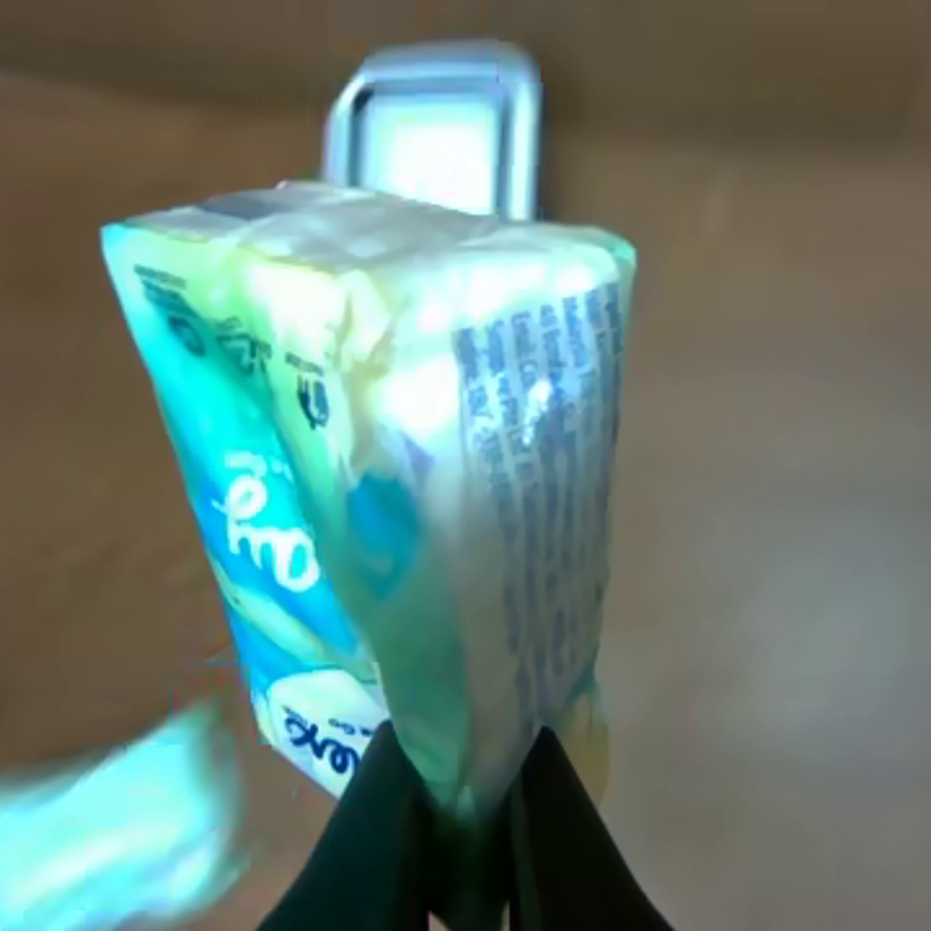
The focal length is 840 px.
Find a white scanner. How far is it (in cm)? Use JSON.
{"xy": [435, 117], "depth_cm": 34.7}
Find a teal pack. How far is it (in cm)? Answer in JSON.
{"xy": [409, 466], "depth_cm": 6.7}
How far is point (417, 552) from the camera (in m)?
0.070
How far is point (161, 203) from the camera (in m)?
0.473
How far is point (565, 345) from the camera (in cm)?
7.8
